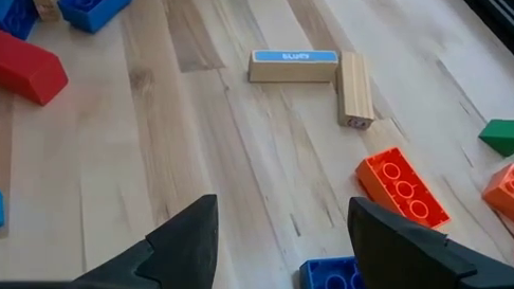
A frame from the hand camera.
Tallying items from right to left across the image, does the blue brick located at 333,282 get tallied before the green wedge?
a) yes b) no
b
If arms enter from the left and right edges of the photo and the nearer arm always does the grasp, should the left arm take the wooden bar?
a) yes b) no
b
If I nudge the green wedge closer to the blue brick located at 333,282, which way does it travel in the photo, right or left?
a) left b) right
a
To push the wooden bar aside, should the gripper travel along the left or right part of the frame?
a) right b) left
a
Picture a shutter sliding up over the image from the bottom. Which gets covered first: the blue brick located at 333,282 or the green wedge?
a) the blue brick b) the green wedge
a
